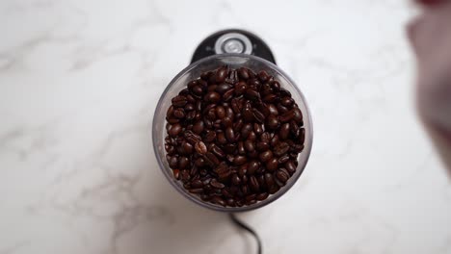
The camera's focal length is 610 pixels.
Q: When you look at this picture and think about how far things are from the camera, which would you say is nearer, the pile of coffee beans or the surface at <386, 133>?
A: The pile of coffee beans
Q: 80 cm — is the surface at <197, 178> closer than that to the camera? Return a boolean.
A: True
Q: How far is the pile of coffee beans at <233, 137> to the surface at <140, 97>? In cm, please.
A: 13.6 cm
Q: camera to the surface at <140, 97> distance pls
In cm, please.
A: 53.5 cm
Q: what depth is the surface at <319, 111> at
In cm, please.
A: 53.4 cm
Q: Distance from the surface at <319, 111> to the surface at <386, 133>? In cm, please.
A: 6.4 cm
